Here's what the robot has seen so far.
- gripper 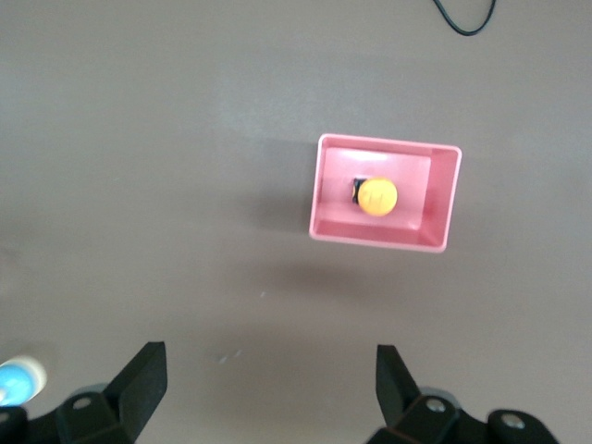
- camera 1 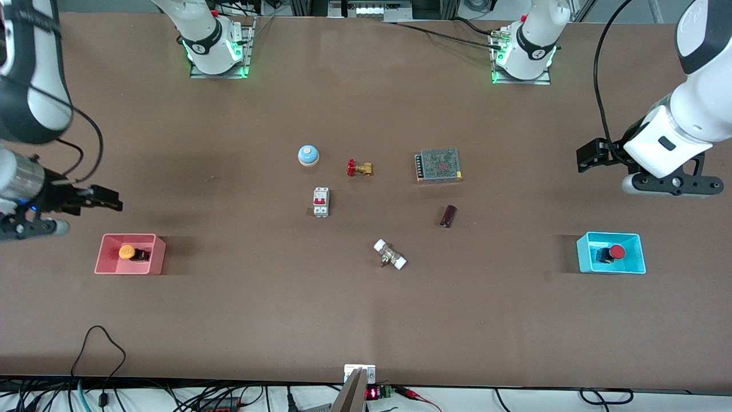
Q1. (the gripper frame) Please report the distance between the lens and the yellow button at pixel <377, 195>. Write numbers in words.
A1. fourteen inches

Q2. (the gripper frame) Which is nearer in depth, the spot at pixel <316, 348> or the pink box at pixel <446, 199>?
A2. the pink box at pixel <446, 199>

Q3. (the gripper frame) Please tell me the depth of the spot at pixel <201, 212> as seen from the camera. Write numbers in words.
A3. eighteen inches

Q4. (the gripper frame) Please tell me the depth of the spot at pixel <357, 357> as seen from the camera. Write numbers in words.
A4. nineteen inches

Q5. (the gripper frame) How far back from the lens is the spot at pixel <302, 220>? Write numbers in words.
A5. eighteen inches

